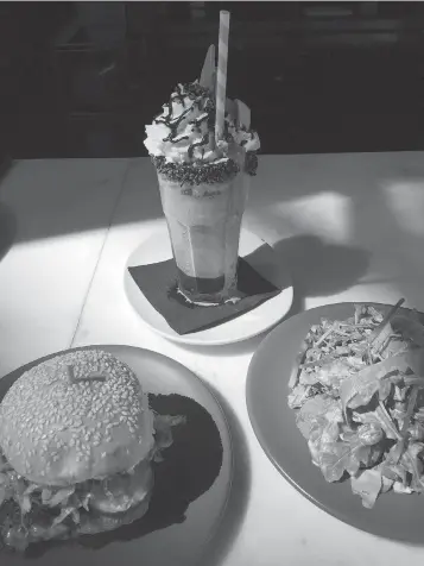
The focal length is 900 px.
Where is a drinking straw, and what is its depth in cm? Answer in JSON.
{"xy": [221, 74], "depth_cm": 75.1}
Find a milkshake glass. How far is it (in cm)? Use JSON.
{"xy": [202, 190], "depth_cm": 79.1}
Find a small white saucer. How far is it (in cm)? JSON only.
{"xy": [226, 328], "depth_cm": 83.4}
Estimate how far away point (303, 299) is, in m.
0.885
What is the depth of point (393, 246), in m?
0.954
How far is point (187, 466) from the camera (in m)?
0.709
